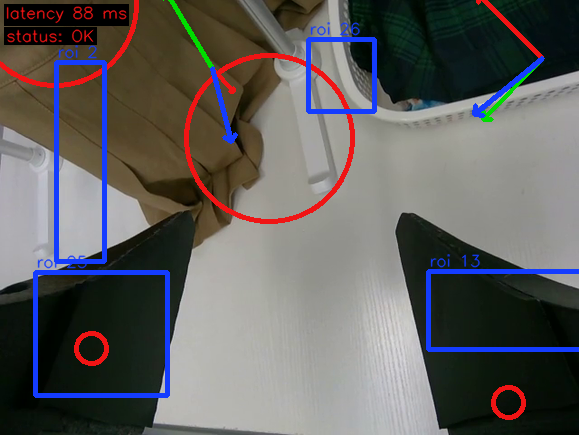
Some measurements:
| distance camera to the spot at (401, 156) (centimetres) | 42.1 |
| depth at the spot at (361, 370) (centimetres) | 39.3 |
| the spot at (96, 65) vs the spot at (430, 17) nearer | spot at (96, 65) |
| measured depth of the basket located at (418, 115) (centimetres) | 36.4 |
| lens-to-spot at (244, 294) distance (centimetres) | 46.6 |
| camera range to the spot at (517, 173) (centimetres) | 37.0 |
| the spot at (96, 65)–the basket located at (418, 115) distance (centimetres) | 31.0 |
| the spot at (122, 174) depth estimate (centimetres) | 38.2 |
